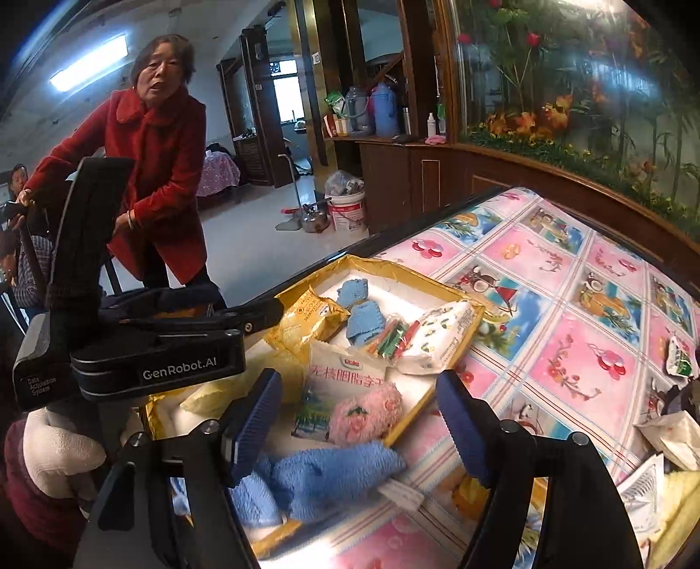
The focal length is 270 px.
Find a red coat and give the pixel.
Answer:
(161,174)

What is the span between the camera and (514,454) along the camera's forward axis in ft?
0.200

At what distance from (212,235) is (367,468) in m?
2.959

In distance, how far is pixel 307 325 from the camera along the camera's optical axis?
0.260 m

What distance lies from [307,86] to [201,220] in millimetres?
2185

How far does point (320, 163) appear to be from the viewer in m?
2.154

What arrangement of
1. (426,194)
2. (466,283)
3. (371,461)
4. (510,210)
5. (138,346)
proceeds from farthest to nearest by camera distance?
(426,194)
(510,210)
(466,283)
(371,461)
(138,346)

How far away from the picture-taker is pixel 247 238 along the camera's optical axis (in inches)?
90.75

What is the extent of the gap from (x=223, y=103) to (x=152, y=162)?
4.695 metres

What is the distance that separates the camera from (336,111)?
5.213 feet

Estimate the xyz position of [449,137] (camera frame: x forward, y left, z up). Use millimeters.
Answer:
(1213, -506, 898)

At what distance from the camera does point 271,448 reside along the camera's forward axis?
173 millimetres

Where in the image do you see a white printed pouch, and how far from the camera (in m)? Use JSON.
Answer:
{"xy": [341, 376], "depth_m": 0.207}

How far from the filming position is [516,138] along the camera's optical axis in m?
0.960

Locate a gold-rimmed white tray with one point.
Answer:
[442, 301]

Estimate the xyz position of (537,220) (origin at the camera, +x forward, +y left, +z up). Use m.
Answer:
(0.430, -0.357, 0.160)

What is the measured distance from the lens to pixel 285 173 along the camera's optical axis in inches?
135.73

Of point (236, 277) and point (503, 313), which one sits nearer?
point (503, 313)

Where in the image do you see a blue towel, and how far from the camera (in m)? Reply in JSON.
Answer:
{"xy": [328, 477], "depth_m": 0.131}

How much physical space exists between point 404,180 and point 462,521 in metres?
1.588

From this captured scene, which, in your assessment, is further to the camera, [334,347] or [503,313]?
[503,313]

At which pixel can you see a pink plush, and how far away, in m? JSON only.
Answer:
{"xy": [365, 414], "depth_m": 0.165}
